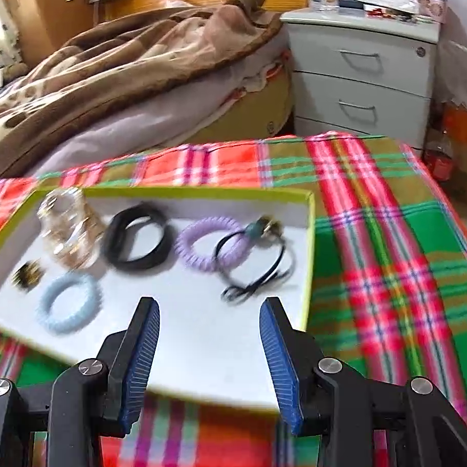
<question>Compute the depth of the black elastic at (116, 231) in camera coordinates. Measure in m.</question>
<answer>Approximately 0.249 m</answer>
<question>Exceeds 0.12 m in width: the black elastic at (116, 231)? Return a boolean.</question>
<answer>False</answer>
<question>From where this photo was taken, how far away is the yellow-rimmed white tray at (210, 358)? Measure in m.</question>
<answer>Approximately 0.175 m</answer>
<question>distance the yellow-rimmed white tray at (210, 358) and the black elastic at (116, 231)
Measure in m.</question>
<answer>Approximately 0.128 m</answer>
